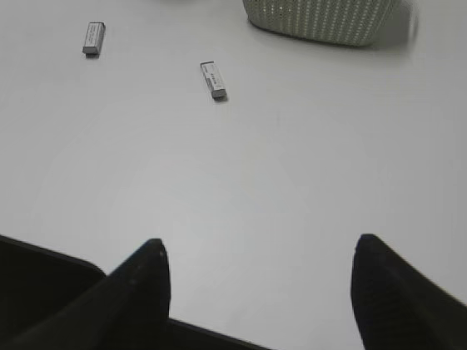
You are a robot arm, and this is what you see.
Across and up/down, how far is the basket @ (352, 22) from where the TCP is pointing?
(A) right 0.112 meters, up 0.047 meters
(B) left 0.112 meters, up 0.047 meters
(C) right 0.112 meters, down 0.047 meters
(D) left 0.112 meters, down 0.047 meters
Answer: (A)
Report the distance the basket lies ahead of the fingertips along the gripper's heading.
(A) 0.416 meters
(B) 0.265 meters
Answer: (A)
